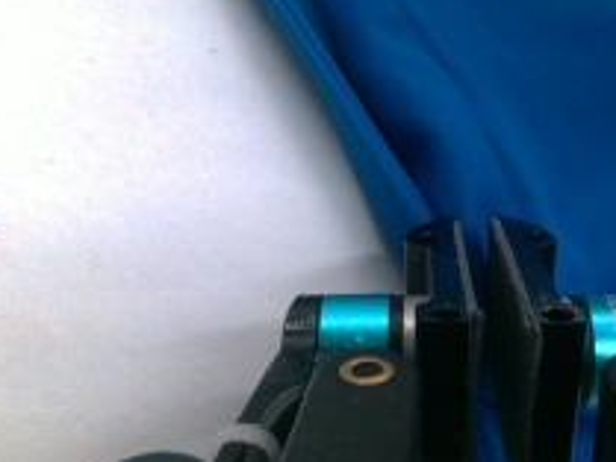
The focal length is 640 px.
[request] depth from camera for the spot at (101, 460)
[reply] ~93 mm
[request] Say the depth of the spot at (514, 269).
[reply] ~88 mm
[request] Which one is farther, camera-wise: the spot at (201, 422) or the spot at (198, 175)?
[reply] the spot at (198, 175)
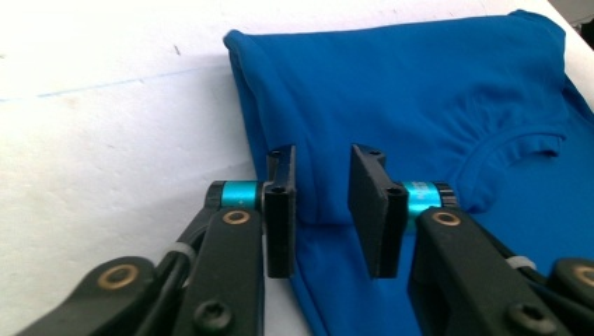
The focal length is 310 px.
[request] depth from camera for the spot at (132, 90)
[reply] ~120 mm
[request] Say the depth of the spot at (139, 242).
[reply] ~98 mm
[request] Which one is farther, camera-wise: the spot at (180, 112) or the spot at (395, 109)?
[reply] the spot at (395, 109)
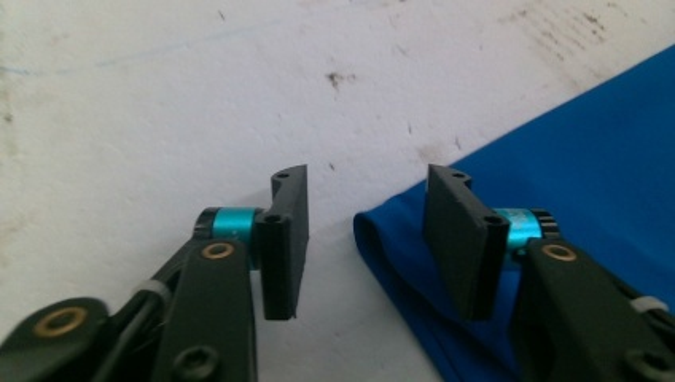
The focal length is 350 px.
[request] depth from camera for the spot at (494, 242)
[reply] ~71 mm
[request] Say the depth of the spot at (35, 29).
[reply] ~130 mm
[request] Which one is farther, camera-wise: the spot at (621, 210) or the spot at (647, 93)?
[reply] the spot at (647, 93)
